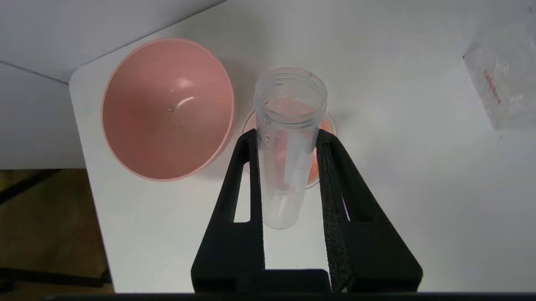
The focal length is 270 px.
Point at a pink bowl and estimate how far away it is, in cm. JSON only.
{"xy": [168, 100], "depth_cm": 34.3}
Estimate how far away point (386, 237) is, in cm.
7.3
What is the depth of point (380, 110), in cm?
31.1
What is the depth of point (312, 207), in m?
0.319
